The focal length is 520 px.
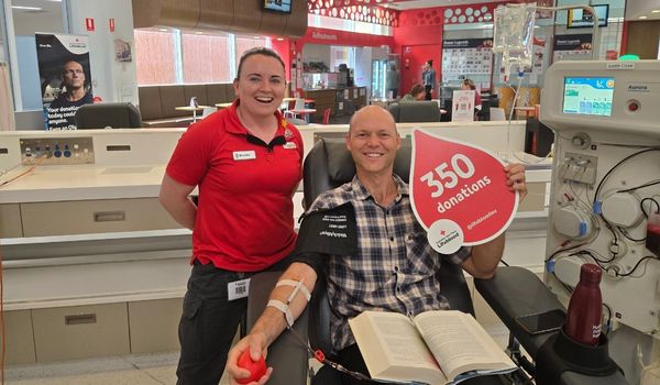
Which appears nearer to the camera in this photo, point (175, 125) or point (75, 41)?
point (75, 41)

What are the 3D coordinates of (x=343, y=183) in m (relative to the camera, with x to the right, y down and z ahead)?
(0.05, -0.03, 1.82)

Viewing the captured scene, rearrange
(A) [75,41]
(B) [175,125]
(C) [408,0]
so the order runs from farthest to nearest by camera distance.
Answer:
1. (C) [408,0]
2. (B) [175,125]
3. (A) [75,41]

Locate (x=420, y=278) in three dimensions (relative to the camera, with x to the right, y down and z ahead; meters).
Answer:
(0.29, 0.28, 1.69)

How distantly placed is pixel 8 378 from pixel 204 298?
1394mm

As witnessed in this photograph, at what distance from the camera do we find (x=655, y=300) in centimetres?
167

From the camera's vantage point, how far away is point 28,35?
6895 millimetres

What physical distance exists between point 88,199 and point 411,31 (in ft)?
45.9

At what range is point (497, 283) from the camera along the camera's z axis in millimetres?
1691

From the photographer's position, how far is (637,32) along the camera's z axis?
11.0 meters

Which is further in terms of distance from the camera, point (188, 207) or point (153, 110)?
point (153, 110)

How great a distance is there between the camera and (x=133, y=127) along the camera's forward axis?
4.08 metres

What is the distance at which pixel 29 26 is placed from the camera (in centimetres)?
698

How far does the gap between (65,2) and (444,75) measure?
1035 cm

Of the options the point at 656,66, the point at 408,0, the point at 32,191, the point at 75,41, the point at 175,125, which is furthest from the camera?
the point at 408,0

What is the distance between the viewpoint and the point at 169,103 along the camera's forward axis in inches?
374

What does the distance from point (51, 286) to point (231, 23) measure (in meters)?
7.46

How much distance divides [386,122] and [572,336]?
82 cm

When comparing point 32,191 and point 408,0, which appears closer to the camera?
point 32,191

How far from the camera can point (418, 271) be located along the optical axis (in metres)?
1.71

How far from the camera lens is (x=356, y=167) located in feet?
5.86

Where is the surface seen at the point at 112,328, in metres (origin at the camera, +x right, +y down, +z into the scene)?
(-1.04, 0.65, 2.50)

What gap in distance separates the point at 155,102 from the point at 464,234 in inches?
337
